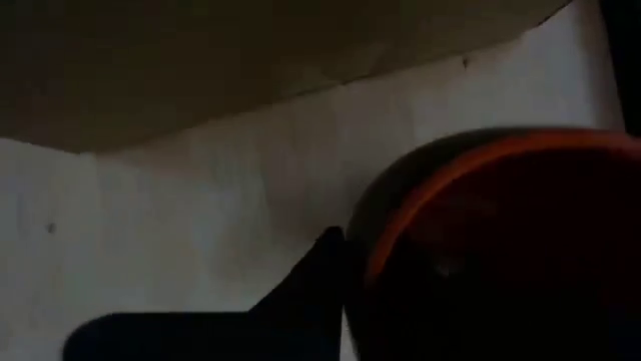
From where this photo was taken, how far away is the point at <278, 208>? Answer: Roughly 0.178 m.
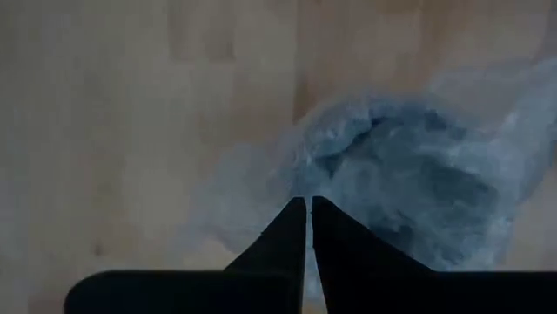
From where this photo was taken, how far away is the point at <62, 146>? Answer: Roughly 0.198 m.
